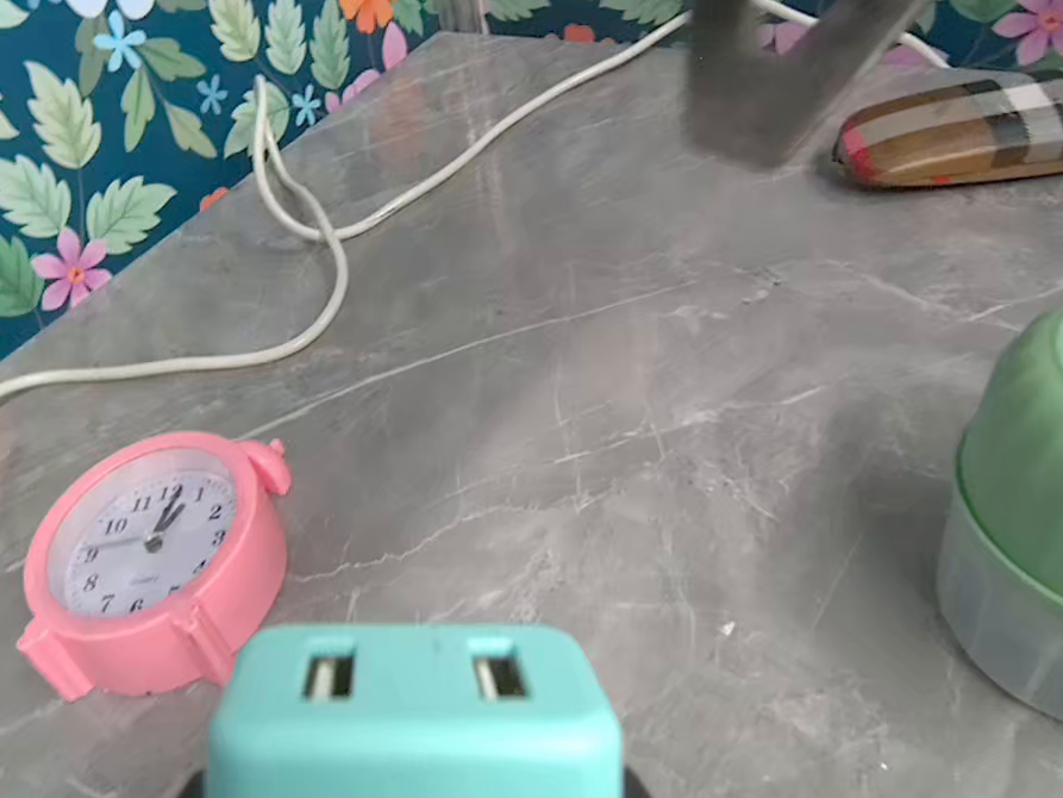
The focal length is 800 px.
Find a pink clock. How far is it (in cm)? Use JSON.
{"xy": [152, 573], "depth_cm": 33.0}
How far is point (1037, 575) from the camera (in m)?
0.224
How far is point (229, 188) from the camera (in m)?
0.656
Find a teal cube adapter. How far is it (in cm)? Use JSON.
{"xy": [414, 777], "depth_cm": 7.2}
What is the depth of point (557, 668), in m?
0.081
